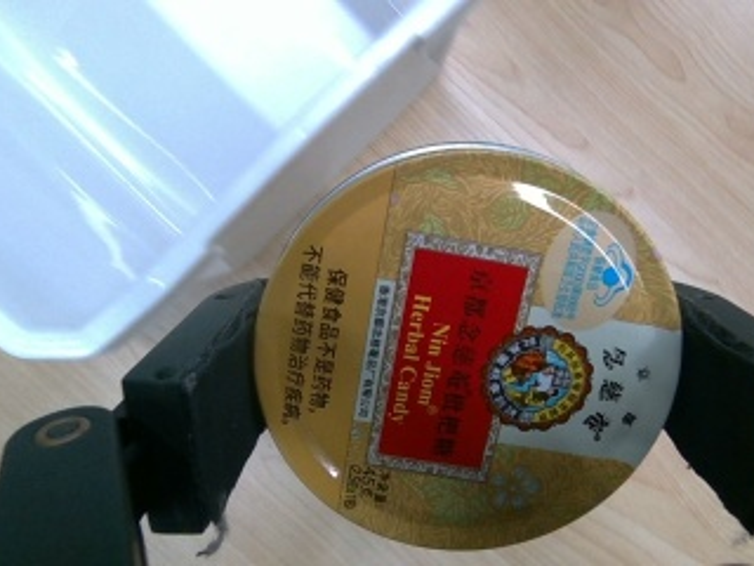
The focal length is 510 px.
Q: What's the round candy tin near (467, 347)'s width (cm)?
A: 6.6 centimeters
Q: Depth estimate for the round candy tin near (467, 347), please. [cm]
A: 7.9 centimeters
